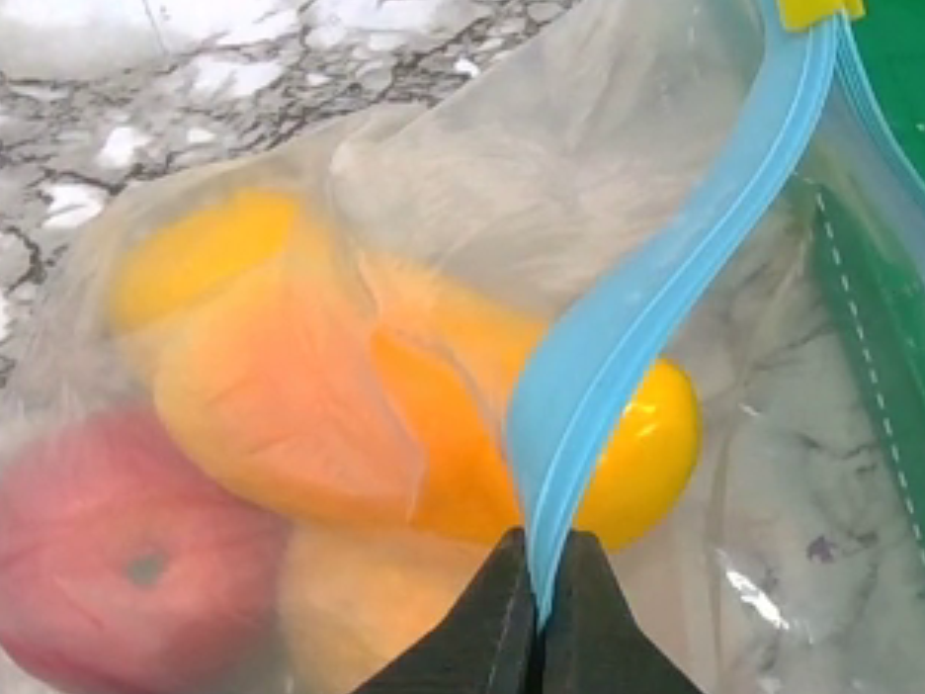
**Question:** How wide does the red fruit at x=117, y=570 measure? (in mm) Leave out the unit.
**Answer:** 71

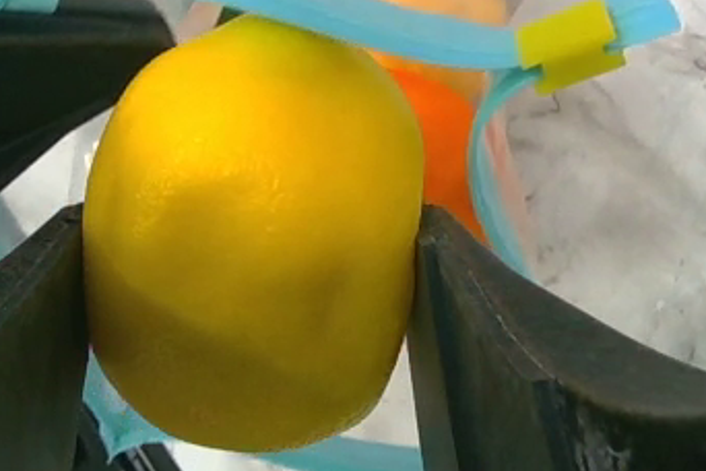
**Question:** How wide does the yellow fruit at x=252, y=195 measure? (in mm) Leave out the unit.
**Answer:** 51

